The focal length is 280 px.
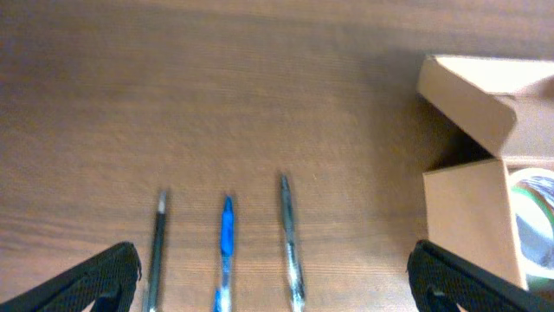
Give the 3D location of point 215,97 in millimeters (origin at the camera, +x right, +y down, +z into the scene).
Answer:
(-69, -65, 309)

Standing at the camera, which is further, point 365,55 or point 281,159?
point 365,55

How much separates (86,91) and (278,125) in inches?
8.15

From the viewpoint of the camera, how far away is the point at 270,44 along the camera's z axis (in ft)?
1.078

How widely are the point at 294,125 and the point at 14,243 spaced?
29.4 cm

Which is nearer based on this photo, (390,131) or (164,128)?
(164,128)

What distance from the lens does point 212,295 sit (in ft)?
0.886

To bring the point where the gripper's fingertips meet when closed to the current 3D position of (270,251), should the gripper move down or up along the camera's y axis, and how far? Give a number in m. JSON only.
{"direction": "down", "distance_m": 0.062}

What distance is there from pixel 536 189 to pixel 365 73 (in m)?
0.203

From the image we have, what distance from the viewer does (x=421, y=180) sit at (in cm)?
31.5

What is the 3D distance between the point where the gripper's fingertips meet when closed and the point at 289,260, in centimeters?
19.9

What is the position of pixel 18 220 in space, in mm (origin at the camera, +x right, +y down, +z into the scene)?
(-247, 61, 265)

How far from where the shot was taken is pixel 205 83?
31.1 cm

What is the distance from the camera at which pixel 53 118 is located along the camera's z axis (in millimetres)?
287

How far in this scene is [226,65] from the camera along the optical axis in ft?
1.043

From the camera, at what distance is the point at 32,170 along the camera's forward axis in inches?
10.84

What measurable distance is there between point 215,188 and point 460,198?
23.6cm

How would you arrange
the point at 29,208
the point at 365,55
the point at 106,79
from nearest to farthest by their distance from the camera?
the point at 29,208 → the point at 106,79 → the point at 365,55

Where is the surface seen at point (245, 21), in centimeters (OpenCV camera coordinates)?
(-3.9, -16.0, 33.2)

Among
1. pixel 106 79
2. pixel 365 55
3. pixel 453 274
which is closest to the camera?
pixel 453 274

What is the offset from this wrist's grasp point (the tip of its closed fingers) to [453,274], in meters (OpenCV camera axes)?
(0.046, -0.003, -0.023)

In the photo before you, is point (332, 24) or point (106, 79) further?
point (332, 24)

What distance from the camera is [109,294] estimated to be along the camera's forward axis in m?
0.081

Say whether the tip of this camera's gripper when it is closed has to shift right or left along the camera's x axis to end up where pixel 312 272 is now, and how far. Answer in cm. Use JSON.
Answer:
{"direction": "right", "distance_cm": 3.6}

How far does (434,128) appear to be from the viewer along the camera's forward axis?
1.079 feet

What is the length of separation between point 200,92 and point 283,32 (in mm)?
122

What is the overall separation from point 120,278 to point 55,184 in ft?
0.840
